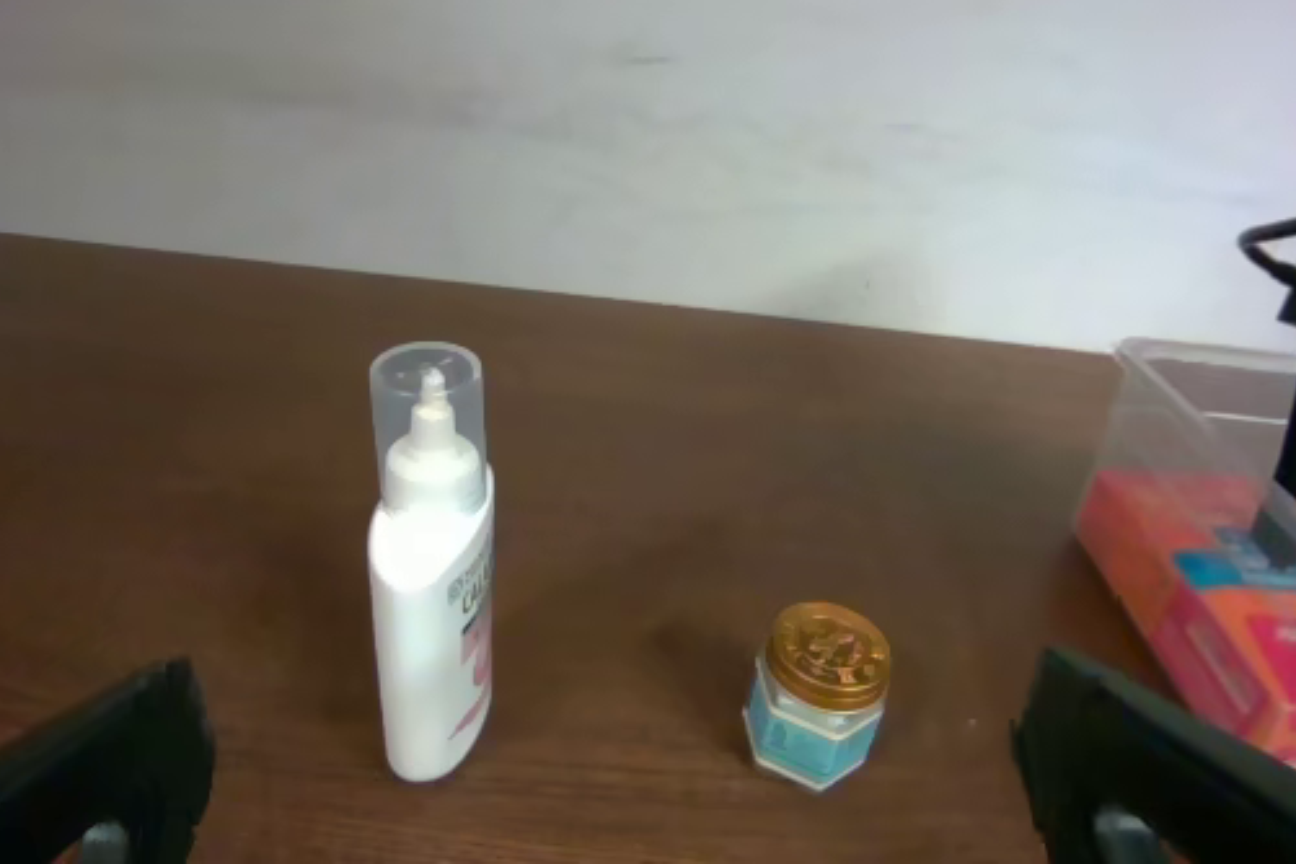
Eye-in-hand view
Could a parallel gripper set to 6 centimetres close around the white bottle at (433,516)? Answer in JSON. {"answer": true}
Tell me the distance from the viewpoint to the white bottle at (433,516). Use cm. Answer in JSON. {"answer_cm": 23}
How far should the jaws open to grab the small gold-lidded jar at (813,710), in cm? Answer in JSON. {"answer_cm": 4}
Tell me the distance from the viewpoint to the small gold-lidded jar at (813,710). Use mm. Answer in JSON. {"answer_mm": 263}
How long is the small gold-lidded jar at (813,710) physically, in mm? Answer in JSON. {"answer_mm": 60}
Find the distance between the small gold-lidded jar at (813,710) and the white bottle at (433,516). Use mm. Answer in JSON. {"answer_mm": 134}
